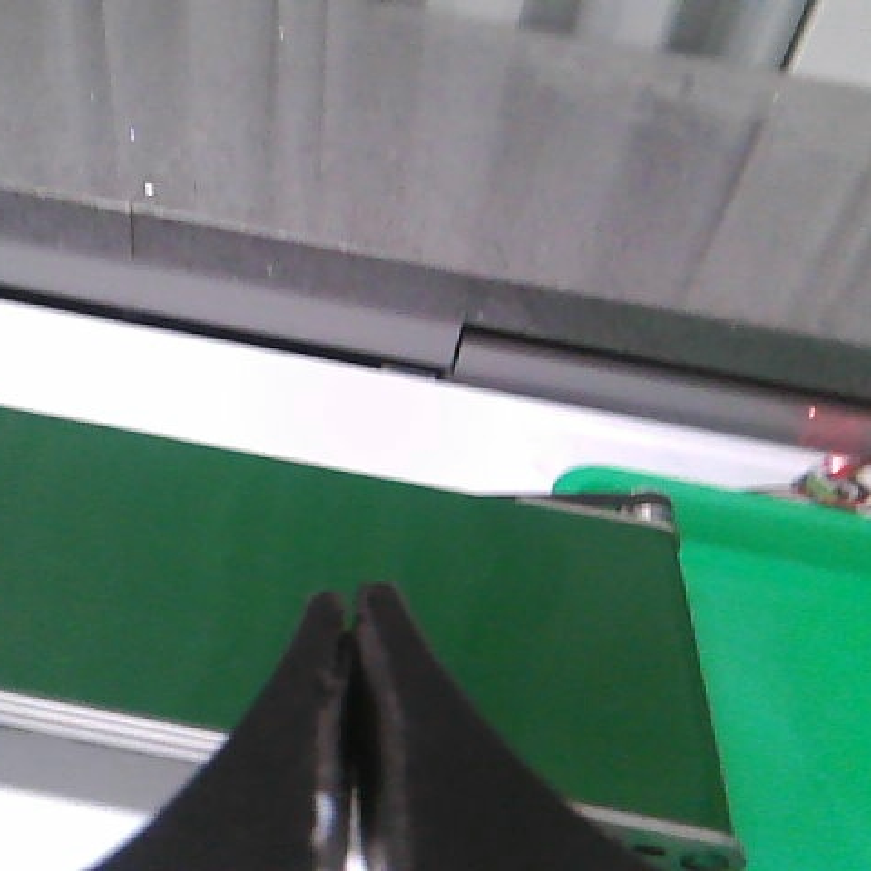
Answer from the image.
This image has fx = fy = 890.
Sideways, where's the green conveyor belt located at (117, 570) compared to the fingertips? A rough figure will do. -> left by 10 cm
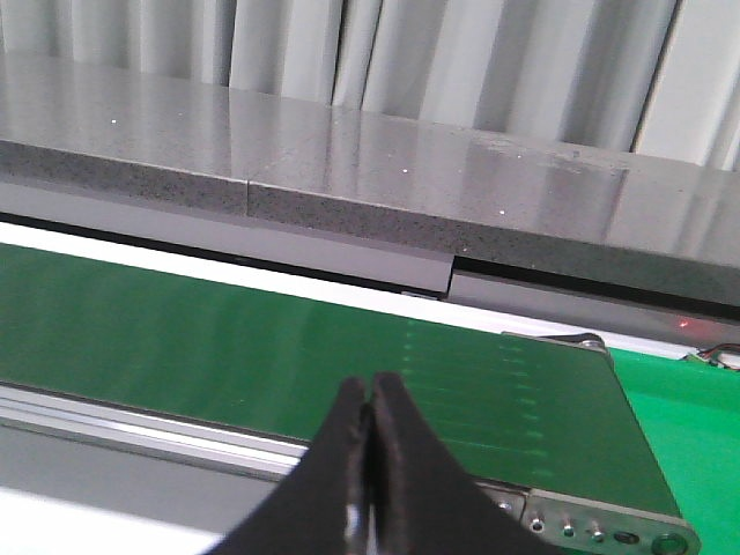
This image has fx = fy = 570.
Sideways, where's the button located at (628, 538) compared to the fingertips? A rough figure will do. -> right by 12 cm
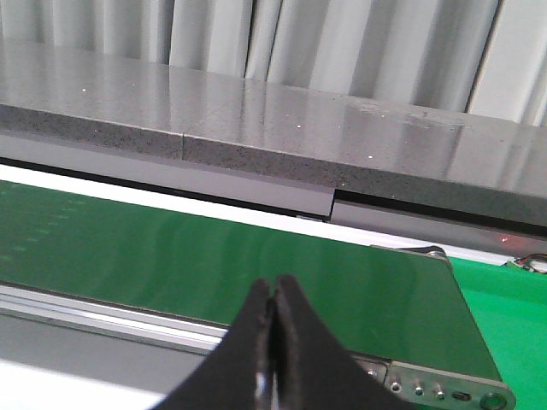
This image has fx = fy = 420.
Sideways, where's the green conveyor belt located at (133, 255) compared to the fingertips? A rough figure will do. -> left by 12 cm
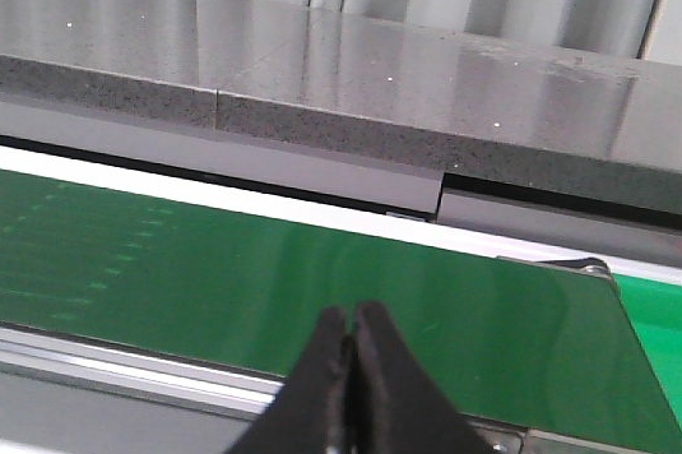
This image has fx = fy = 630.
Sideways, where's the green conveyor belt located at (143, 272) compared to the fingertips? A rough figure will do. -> left by 12 cm
